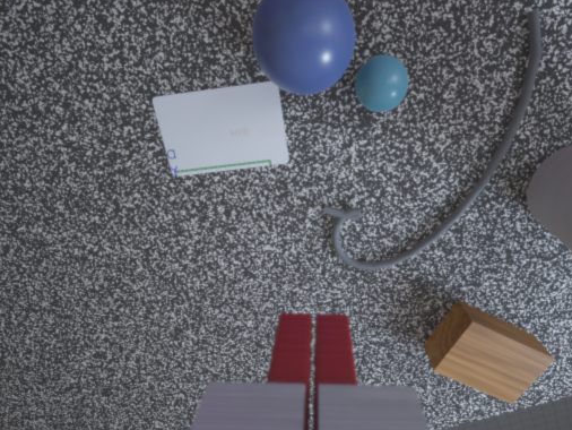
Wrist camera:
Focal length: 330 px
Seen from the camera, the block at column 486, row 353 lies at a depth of 23.3 cm.
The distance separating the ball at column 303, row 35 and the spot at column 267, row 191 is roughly 11.2 cm.
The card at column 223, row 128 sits 23.4 cm from the camera.
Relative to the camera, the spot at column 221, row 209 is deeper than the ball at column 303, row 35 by 9.4 cm.
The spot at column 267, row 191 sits 24.5 cm from the camera.
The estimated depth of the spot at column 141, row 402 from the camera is 32.8 cm.
